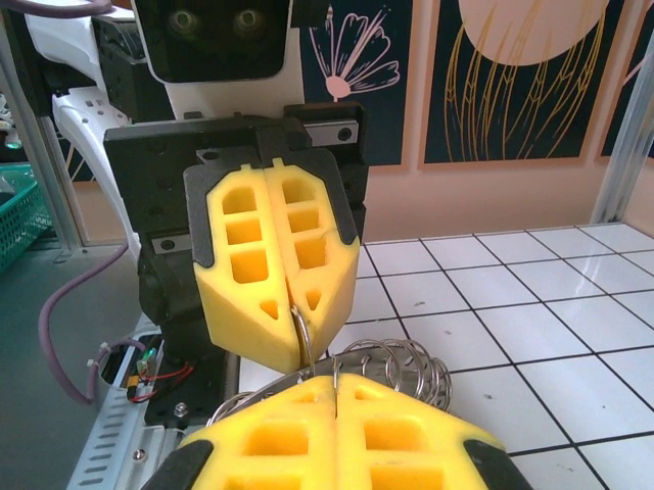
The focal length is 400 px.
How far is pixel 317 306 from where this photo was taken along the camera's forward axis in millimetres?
115

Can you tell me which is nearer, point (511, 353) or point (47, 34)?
point (47, 34)

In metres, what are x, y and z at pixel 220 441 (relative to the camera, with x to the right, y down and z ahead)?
(-0.017, 0.031, 0.064)

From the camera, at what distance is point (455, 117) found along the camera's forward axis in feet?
2.283

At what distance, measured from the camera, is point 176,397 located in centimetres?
39.6

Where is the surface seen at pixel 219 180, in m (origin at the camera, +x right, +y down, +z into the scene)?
(-0.035, -0.023, 0.133)

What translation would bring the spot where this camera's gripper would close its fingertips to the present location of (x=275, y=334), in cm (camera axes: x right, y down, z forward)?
(-1.6, -1.1, 1.6)

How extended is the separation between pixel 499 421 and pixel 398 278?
0.256 m

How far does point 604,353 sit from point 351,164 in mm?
437

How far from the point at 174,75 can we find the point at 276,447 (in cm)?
11.6

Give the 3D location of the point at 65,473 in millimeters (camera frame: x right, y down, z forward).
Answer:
(-221, 190, 339)

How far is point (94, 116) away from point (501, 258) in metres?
0.584

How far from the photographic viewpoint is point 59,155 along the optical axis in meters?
0.623

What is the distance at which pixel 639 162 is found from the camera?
749 millimetres

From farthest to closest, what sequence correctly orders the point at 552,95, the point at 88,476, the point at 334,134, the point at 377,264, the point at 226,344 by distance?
the point at 552,95, the point at 377,264, the point at 88,476, the point at 334,134, the point at 226,344

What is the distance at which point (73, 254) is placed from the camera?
0.672 meters

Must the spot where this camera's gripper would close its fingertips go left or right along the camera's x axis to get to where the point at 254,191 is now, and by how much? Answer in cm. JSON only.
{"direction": "left", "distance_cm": 2.5}

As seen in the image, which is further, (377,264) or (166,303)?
(377,264)

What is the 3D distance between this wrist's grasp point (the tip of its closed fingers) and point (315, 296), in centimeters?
3.3

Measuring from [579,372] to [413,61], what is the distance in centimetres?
50.1

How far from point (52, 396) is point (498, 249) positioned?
641mm

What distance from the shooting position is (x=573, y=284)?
57.8 cm

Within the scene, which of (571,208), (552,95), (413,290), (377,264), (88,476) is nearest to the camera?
(88,476)

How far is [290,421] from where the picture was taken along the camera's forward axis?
0.231ft

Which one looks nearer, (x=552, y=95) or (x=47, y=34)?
(x=47, y=34)

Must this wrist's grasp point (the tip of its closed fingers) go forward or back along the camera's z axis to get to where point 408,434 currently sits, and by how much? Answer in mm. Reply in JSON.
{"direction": "back", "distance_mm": 22}

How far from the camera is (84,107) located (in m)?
0.399
